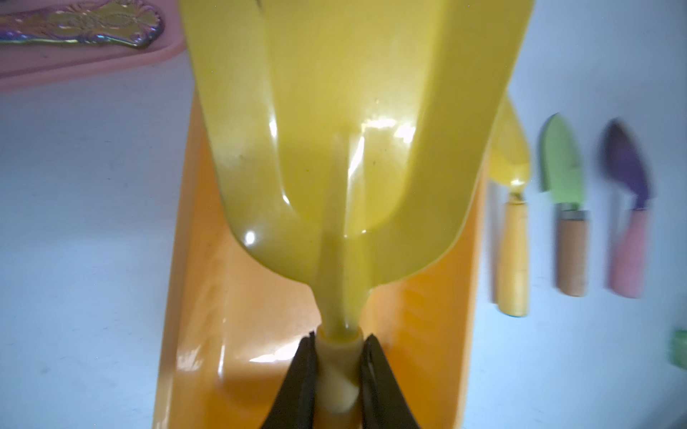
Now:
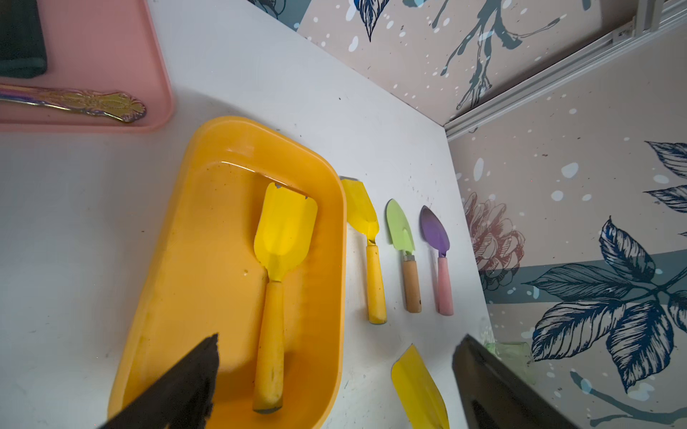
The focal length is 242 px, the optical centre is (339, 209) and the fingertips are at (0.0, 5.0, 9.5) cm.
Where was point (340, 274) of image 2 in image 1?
[469, 270]
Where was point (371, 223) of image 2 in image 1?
[519, 167]
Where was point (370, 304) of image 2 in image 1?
[502, 289]
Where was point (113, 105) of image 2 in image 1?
[116, 21]
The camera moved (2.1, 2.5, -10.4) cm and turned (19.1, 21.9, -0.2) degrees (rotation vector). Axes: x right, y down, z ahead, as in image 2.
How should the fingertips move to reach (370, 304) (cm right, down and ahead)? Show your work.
Match in image 1: (502, 289)
Lens distortion: small
With the camera's turn undone = (502, 289) rotated by (-19.1, -21.9, 0.2) degrees = (405, 370)
Parallax in y = 370 − 304 = 66 px
Pixels from centre = 370 − 209 = 161 px
Depth = (focal length × move down − pixels from centre × move ahead) / parallax = (242 × 2.5 − 161 × (-10.4)) / 66 = (605 − (-1674.4)) / 66 = 2279.4 / 66 = 34.5 cm
Right of the camera ≈ 4.5 cm
Down from the camera ≈ 12.7 cm
From the fingertips = (right, down, depth) − fingertips = (4.5, 12.7, 34.5) − (0.0, 5.0, 9.5) = (4.5, 7.7, 25.0) cm
Between the fingers? no
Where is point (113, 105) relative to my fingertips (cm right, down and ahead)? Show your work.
Match in image 1: (116, 21)
Lens distortion: small
With the camera's turn undone = (116, 21) rotated by (-19.1, -21.9, 0.2) degrees = (-51, 62)
Parallax in x = -51 − 113 = -164 px
Pixels from centre = -51 − 339 = -390 px
Depth = (focal length × move right − pixels from centre × move ahead) / parallax = (242 × 2.1 − (-390) × (-10.4)) / (-164) = (508.2 − 4056) / (-164) = -3547.8 / (-164) = 21.6 cm
Right of the camera ≈ -20.2 cm
Down from the camera ≈ -8.8 cm
From the fingertips = (right, down, depth) − fingertips = (-20.2, -8.8, 21.6) − (0.0, 5.0, 9.5) = (-20.2, -13.8, 12.1) cm
Between the fingers? no
